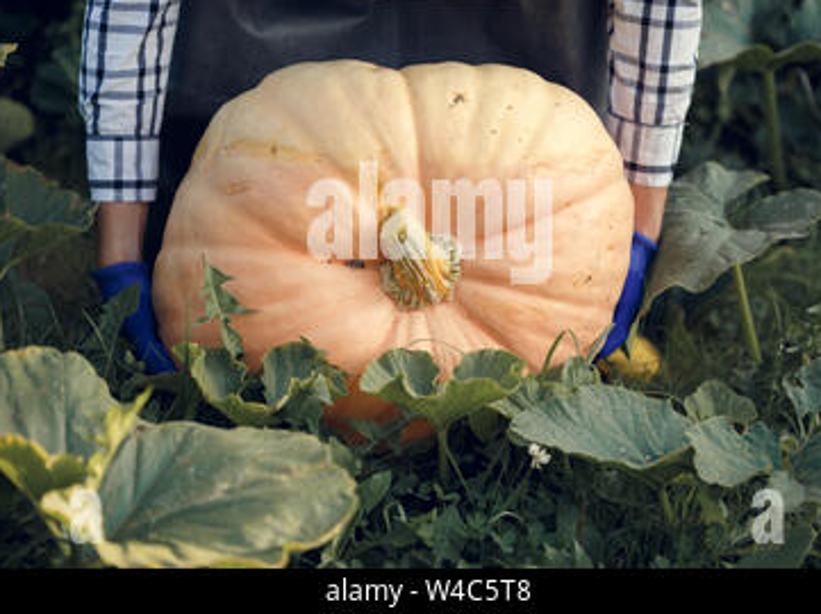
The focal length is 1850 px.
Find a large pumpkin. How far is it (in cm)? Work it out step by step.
Position in the image: (392, 280)
Edge pixels: (164, 235), (628, 208)
Size in pixels = √((628 − 164)² + (235 − 208)²) = 465 px
True size ≈ 56.6 cm
Distance = focal length × true size / size in pixels = 1850 × 56.6 / 465 = 225.2 cm
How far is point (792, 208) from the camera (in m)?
2.386
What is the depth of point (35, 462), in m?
1.852
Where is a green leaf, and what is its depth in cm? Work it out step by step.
Position in the image: (221, 496)
Edge pixels: (103, 503), (353, 490)
Size in pixels = √((353 − 103)² + (503 − 490)²) = 250 px
True size ≈ 26.0 cm
Distance = focal length × true size / size in pixels = 1850 × 26.0 / 250 = 192.4 cm
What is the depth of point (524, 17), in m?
2.455
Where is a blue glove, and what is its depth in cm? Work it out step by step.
Position in the image: (631, 294)
Edge pixels: (606, 358), (647, 237)
Size in pixels = √((647 − 606)² + (358 − 237)²) = 128 px
True size ≈ 16.6 cm
Distance = focal length × true size / size in pixels = 1850 × 16.6 / 128 = 239.9 cm
